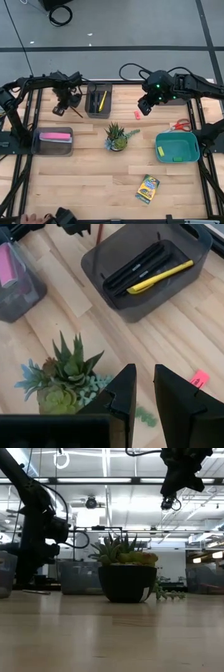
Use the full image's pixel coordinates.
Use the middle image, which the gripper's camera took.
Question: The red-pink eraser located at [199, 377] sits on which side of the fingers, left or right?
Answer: right

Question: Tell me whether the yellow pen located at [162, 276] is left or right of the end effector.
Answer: right

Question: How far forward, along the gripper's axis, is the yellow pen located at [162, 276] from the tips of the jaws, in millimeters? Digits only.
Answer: 306

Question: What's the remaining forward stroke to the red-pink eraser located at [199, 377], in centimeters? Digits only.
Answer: 19.3

